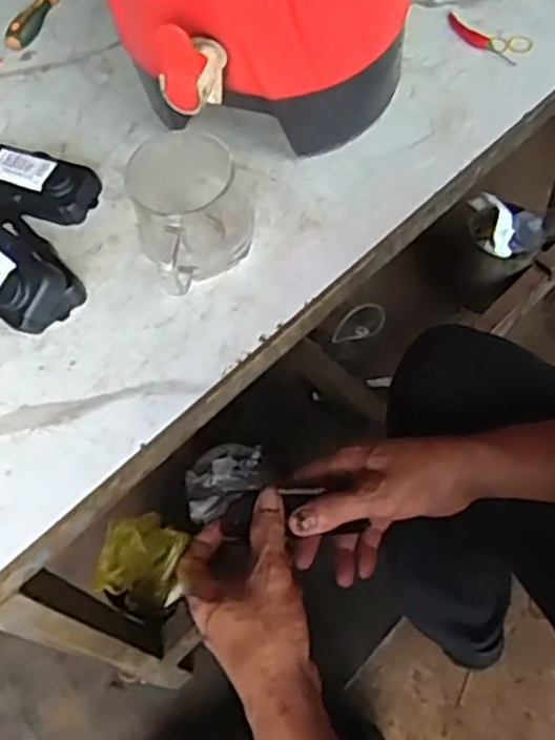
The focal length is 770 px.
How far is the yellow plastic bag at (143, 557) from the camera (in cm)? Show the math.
Endpoints: (151, 512), (151, 613)
True size ≈ 11.5 cm
Size in pixels = 613 - 512 = 101 px
Distance = focal length × true size / size in pixels = 770 × 11.5 / 101 = 87.7 cm
